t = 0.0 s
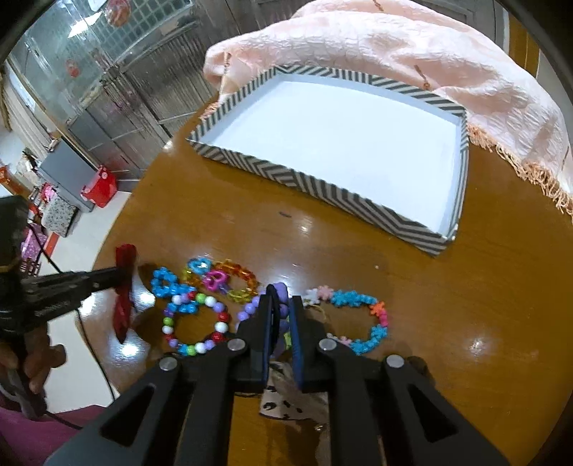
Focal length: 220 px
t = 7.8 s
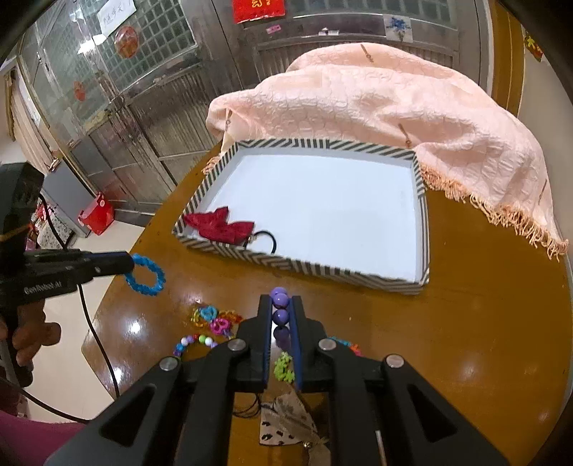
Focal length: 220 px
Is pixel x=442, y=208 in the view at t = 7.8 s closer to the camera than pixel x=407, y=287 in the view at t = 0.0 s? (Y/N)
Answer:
N
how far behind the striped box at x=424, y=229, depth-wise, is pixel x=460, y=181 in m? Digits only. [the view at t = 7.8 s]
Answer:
0.052
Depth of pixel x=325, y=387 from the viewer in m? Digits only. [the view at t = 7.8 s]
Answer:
0.066
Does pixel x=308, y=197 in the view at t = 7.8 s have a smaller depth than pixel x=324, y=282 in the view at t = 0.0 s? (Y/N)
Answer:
N
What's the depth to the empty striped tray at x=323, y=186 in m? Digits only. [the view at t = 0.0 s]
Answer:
0.178
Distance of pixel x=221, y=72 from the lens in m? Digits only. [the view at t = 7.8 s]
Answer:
0.592
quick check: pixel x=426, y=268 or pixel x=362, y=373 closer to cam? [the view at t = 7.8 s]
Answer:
pixel x=362, y=373
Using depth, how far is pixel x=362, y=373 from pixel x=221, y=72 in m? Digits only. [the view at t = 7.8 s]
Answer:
0.879
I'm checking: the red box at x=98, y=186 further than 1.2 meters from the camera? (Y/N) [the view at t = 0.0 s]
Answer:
Y
